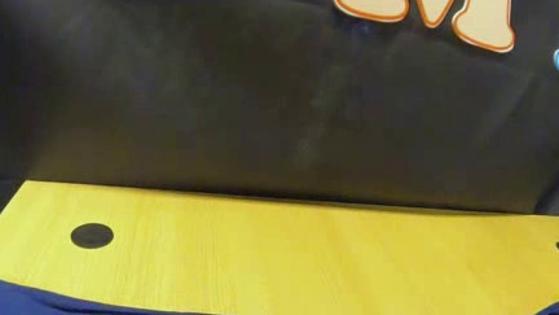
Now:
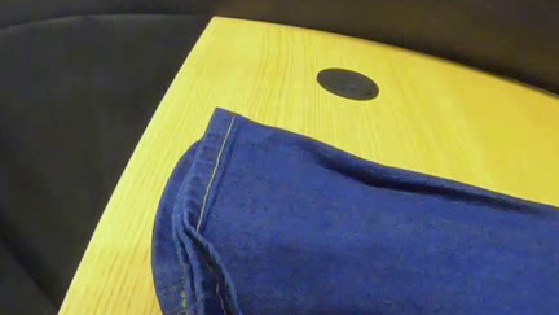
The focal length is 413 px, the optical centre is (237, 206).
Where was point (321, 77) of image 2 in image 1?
[74, 233]
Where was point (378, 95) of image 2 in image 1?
[111, 241]
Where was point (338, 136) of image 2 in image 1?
[63, 282]
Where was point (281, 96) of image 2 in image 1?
[37, 255]
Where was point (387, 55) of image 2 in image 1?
[142, 200]
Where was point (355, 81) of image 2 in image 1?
[98, 232]
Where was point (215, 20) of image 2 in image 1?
[25, 184]
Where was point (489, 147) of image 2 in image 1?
[185, 269]
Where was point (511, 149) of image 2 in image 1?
[207, 268]
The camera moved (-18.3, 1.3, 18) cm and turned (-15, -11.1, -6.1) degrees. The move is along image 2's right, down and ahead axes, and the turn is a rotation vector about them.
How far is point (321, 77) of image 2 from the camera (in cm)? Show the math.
Same point in image 1: (74, 233)
Lens distortion: too large to triangulate
Estimated depth ≈ 35.0 cm
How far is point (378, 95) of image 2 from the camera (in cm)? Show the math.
Same point in image 1: (111, 241)
Lens distortion: too large to triangulate
Estimated depth ≈ 33.8 cm
